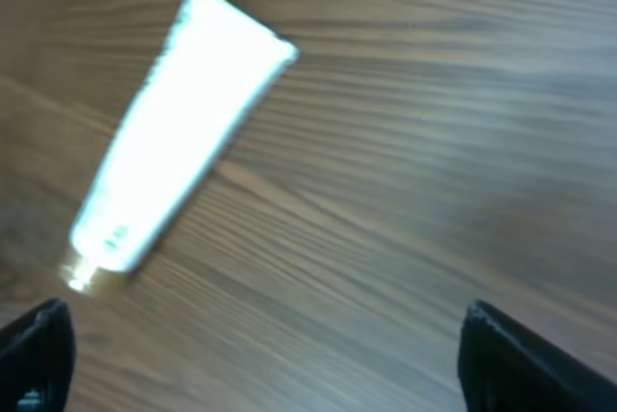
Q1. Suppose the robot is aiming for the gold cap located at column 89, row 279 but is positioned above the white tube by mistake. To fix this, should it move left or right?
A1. Left.

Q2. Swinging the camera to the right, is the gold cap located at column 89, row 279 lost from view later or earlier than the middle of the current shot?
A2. Earlier.

